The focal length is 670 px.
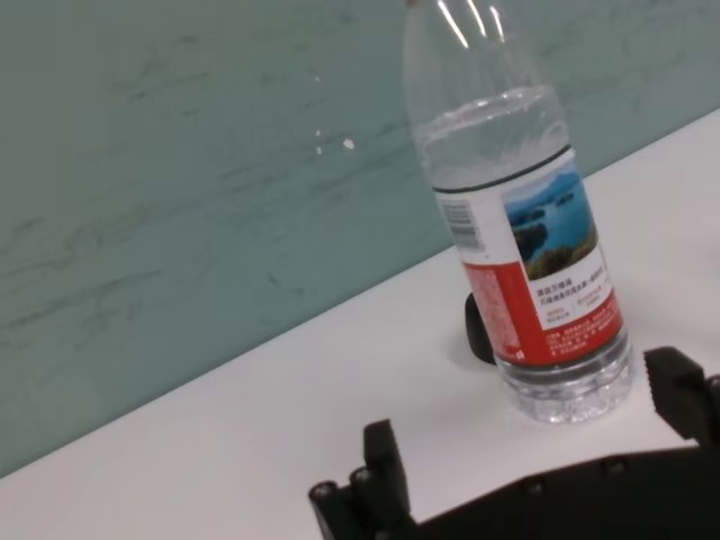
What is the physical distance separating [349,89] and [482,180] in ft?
1.011

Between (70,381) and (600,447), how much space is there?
0.392 m

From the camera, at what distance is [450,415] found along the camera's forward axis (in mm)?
366

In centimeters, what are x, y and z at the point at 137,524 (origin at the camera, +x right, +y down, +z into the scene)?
(-12.8, 13.5, 38.1)

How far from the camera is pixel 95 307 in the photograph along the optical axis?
20.18 inches

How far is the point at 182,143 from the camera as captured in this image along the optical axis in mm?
515

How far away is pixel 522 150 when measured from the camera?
0.889 feet

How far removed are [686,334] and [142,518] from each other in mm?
314

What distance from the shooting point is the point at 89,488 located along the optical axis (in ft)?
1.448

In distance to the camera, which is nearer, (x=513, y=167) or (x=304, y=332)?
(x=513, y=167)

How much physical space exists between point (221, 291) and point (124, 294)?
0.238 ft

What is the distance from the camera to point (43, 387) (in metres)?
0.509

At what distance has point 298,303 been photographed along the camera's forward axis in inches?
22.56

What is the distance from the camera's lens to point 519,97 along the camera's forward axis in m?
0.271

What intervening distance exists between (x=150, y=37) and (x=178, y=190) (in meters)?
0.111

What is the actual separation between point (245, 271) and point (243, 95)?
0.139 m

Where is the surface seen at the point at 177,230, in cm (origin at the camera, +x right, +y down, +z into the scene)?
(-14.8, -4.0, 52.5)

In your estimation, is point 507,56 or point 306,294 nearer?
point 507,56

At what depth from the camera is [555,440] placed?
0.316m

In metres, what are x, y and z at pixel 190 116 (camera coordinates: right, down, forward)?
(-0.134, -0.125, 0.514)

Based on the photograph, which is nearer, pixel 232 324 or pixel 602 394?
pixel 602 394

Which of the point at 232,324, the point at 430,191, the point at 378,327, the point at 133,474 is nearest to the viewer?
the point at 133,474

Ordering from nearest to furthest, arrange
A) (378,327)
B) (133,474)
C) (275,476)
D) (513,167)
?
(513,167) → (275,476) → (133,474) → (378,327)
